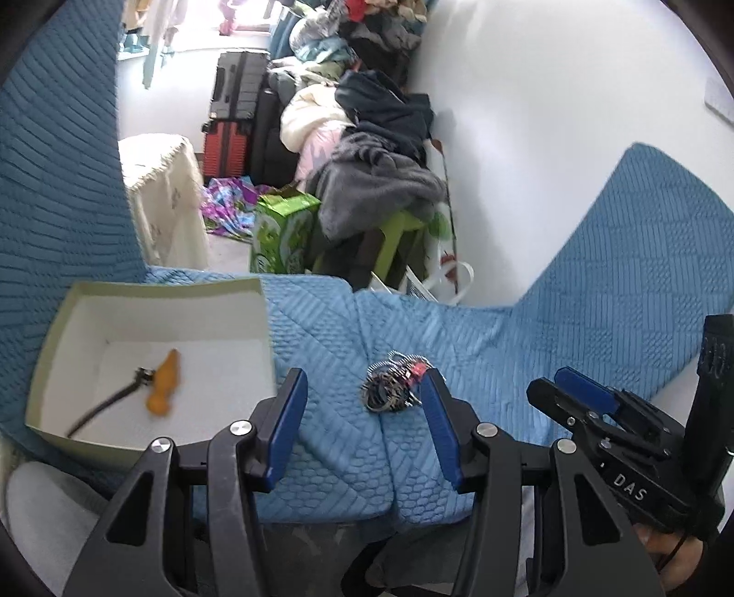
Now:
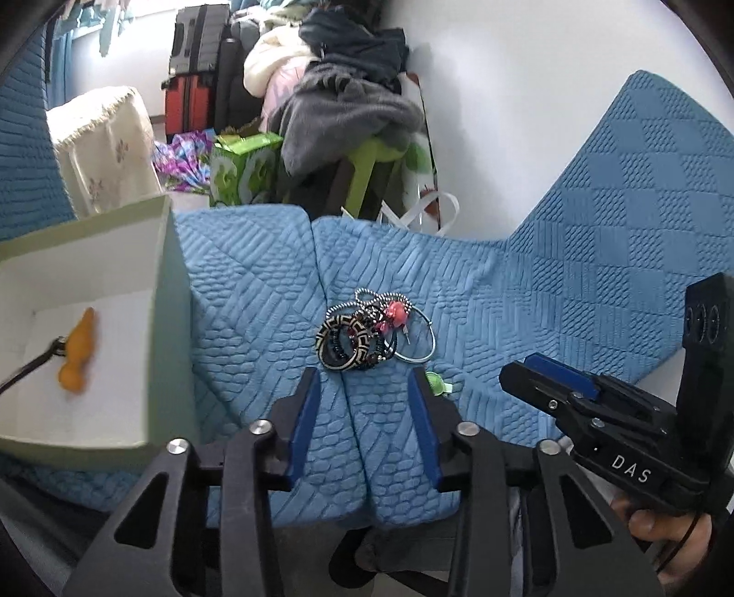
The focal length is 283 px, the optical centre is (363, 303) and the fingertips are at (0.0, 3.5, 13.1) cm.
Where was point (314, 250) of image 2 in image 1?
[358, 320]
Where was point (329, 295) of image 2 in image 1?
[370, 356]
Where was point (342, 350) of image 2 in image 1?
[380, 397]
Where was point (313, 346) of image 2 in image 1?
[359, 393]
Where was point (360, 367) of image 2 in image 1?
[393, 410]
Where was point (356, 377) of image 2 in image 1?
[390, 417]
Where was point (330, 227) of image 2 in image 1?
[370, 299]
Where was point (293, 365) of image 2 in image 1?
[344, 406]
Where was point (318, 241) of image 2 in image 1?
[361, 312]
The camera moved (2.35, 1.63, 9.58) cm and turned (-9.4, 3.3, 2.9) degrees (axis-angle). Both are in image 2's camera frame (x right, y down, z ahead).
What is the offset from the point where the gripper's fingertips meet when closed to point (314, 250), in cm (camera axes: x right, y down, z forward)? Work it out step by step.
In image 1: (358, 320)
Lens distortion: small
With the camera's turn undone = (358, 320) rotated by (9.4, -3.3, -2.9) degrees = (341, 274)
Shift in x = 341 - 314 = 27 px
Pixels from centre = 341 - 363 = -22 px
Depth = (focal length * move right - pixels from centre * move ahead) / shift = (283 * 2.35 - (-22) * 9.58) / 27 = (665.05 - (-210.76)) / 27 = 875.81 / 27 = 32.4 cm
Right of the camera = (x - centre x) * depth / focal length = (314 - 363) * 32.4 / 283 = -5.6 cm
Down from the camera = (y - centre y) * depth / focal length = (250 - 303) * 32.4 / 283 = -6.1 cm
Offset = (right, down, depth) - fingertips = (-5.6, -6.1, 32.4) - (0.0, 3.5, 13.1) = (-5.6, -9.6, 19.3) cm
Between the fingers? no
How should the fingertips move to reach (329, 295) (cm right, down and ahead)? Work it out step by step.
In image 1: (370, 356)
Lens distortion: small
With the camera's turn undone = (370, 356) rotated by (9.4, -3.3, -2.9) degrees = (355, 309)
Shift in x = 355 - 329 = 26 px
Pixels from centre = 355 - 363 = -8 px
Depth = (focal length * move right - pixels from centre * move ahead) / shift = (283 * 2.35 - (-8) * 9.58) / 26 = (665.05 - (-76.64)) / 26 = 741.69 / 26 = 28.5 cm
Right of the camera = (x - centre x) * depth / focal length = (329 - 363) * 28.5 / 283 = -3.4 cm
Down from the camera = (y - centre y) * depth / focal length = (295 - 303) * 28.5 / 283 = -0.8 cm
Offset = (right, down, depth) - fingertips = (-3.4, -0.8, 28.5) - (0.0, 3.5, 13.1) = (-3.4, -4.3, 15.4) cm
Between the fingers? no
